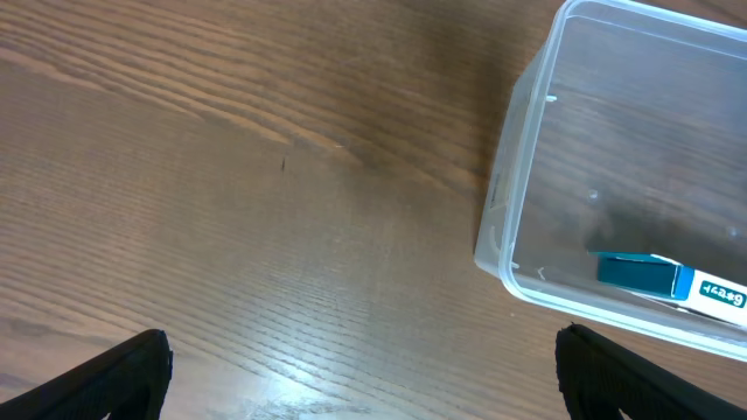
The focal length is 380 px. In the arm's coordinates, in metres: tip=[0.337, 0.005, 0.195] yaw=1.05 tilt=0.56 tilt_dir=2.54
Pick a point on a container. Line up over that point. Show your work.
Container: pixel (619, 180)
Going straight down, the gripper lands at: (361, 281)
Error right in the image ≈ 0.212 m
Error up in the image ≈ 0.083 m
Image right, in the arm's axes = (cos(yaw), sin(yaw)) = (cos(1.05), sin(1.05)) = (0.498, 0.867)
Image up, in the arm's axes = (-sin(yaw), cos(yaw)) = (-0.867, 0.498)
Move = error right × image right + error up × image up = 0.212 × (0.498, 0.867) + 0.083 × (-0.867, 0.498) = (0.034, 0.225) m
New position = tip + move = (0.337, 0.005) + (0.034, 0.225) = (0.371, 0.230) m
Distance to move = √(0.034² + 0.225²) = 0.228 m
Lined up already (within 0.02 m)? 0.228 ≥ 0.02, so no
